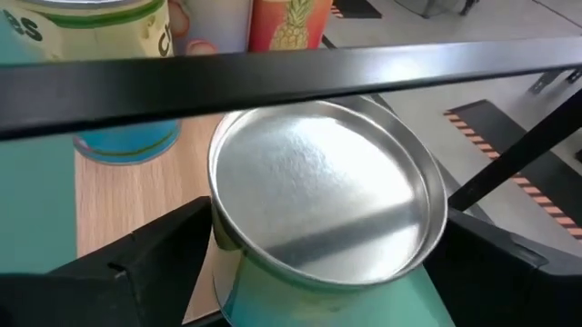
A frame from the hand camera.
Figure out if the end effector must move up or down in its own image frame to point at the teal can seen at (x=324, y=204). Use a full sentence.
In the wrist camera image, pointing straight at the teal can seen at (x=324, y=204) requires the gripper to move up.
